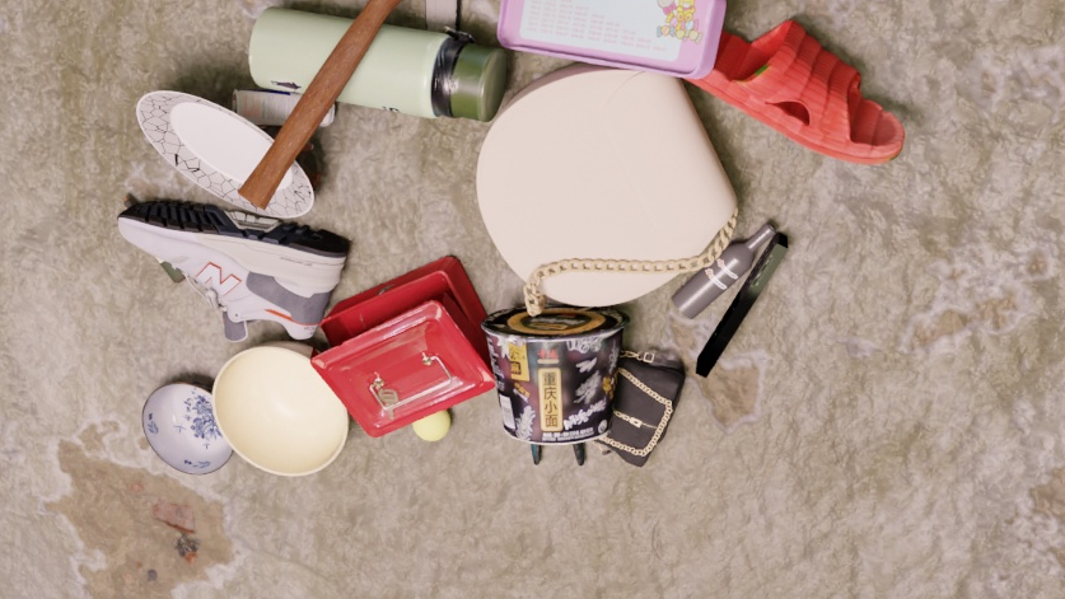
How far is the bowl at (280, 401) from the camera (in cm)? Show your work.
Edges: (213, 410), (348, 411)
Actual span parallel to the image plane: about 14.3 cm
Span in pixels = sqrt((348 - 213)^2 + (411 - 410)^2) = 135 px
Focal length: about 1170 px
Distance from the camera = focal length * actual span / span in pixels = 1170 * 14.3 / 135 = 123.9 cm
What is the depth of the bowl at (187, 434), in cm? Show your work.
Edges: (166, 384), (200, 475)
Actual span parallel to the image plane: about 10.9 cm
Span in pixels = sqrt((200 - 166)^2 + (475 - 384)^2) = 97 px
Distance from the camera = focal length * actual span / span in pixels = 1170 * 10.9 / 97 = 131.5 cm
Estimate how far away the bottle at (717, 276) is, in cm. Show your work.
Edges: (677, 311), (775, 227)
Actual span parallel to the image plane: about 12.0 cm
Span in pixels = sqrt((775 - 677)^2 + (311 - 227)^2) = 129 px
Distance from the camera = focal length * actual span / span in pixels = 1170 * 12.0 / 129 = 108.8 cm
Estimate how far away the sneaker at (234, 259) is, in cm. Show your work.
Edges: (116, 224), (342, 273)
Actual span parallel to the image plane: about 23.7 cm
Span in pixels = sqrt((342 - 116)^2 + (273 - 224)^2) = 231 px
Distance from the camera = focal length * actual span / span in pixels = 1170 * 23.7 / 231 = 120.0 cm
